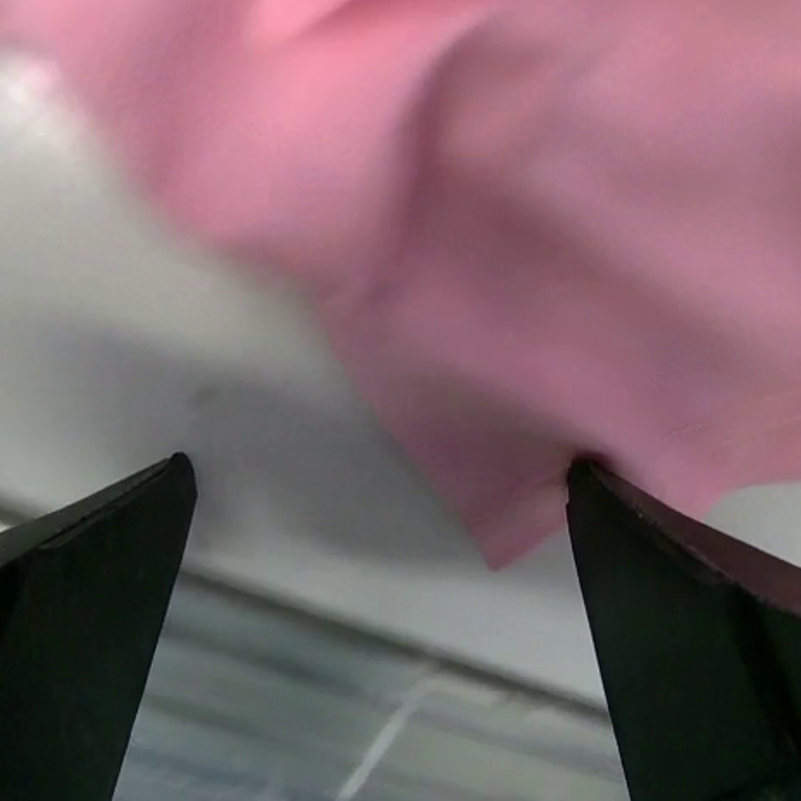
Give me the side offset to the wrinkled pink cloth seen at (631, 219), measured from the fingertips.
Roughly 5 cm right.
